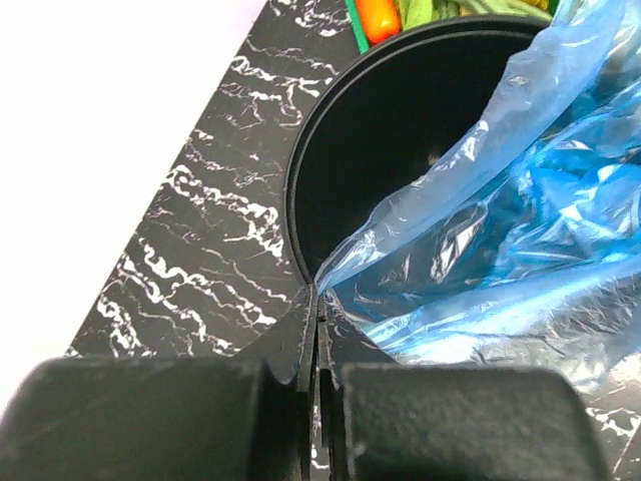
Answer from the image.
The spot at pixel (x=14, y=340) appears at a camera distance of 544 millimeters.
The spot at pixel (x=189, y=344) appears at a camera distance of 571 millimeters.
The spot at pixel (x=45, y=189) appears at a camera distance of 485 millimeters.
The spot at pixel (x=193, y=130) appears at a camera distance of 642 millimeters.
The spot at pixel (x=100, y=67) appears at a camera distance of 475 millimeters.
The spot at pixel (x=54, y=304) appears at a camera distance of 573 millimeters.
